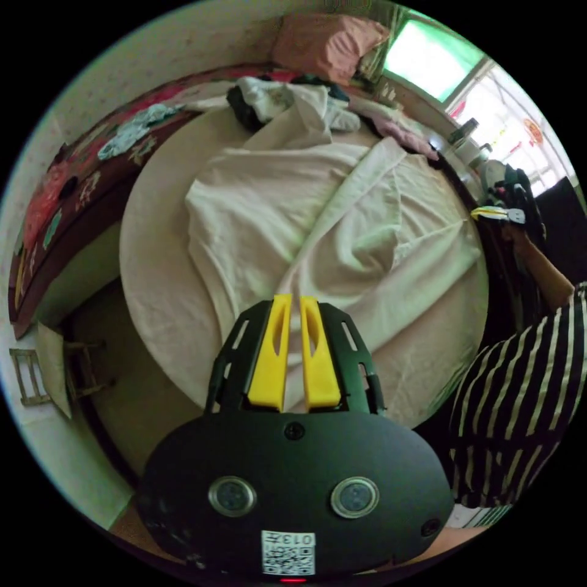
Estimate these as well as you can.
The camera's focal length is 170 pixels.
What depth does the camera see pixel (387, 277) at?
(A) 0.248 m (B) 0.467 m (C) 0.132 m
A

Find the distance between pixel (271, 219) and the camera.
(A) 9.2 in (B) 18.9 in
A

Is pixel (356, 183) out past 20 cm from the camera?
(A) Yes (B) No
A

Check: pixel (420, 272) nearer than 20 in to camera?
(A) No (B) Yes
B

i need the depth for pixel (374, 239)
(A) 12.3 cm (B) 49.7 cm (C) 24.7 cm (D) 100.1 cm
C

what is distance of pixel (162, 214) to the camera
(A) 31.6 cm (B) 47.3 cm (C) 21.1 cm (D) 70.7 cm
C

